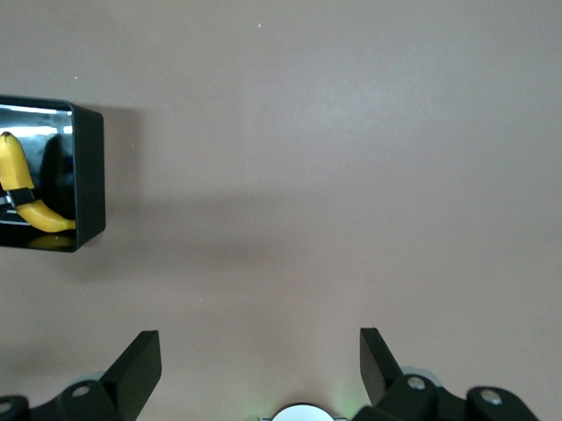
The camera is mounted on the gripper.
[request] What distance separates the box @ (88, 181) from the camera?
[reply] Around 57.2 cm
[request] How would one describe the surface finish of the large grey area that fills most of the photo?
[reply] It is plain and smooth-looking, with a soft sheen and a few tiny pale specks.
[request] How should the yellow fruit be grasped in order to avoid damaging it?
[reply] It should be grasped gently around its middle with light pressure, so that it does not bruise.
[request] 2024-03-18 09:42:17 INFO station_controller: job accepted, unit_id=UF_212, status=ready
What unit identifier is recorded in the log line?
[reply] The recorded unit identifier is UF_212.
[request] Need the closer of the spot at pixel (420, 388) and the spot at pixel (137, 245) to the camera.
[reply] The spot at pixel (420, 388)
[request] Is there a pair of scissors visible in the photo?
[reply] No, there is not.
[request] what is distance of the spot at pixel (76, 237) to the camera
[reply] Around 55.9 cm
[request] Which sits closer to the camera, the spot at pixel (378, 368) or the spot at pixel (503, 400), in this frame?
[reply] The spot at pixel (503, 400)
